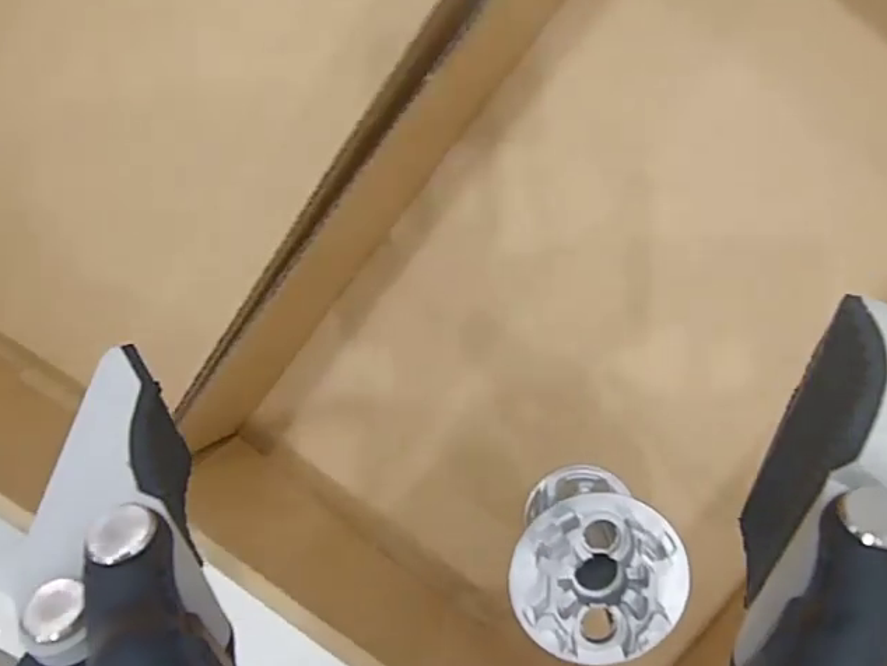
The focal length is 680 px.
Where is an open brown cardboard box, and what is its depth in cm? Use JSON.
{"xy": [701, 167], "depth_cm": 26.4}
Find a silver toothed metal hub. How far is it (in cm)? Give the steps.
Location: (596, 578)
Edge pixels: (575, 662), (625, 487)
Apparent size = sqrt((625 - 575)**2 + (662 - 487)**2) = 182 px
Actual size ~ 5.5 cm
Distance from the camera = focal length * actual size / apparent size = 680 * 5.5 / 182 = 20.5 cm
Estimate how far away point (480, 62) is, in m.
0.229
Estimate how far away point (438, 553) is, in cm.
27.2
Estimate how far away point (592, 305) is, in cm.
26.7
